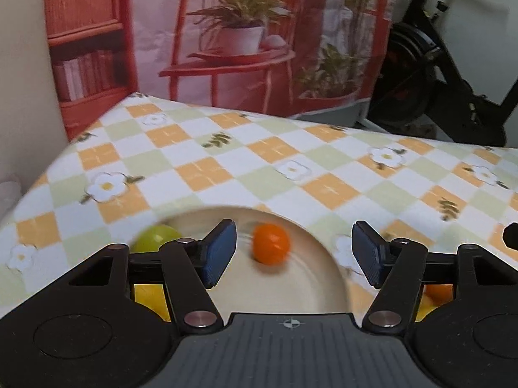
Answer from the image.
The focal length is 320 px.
After a horizontal mirror of the image, is the green fruit at (155, 235) found to the left or right of the orange at (269, 239)?
right

With the origin at the orange at (269, 239) and x increasing to the left in the image, is the green fruit at (155, 235)'s x coordinate positive or negative?
positive

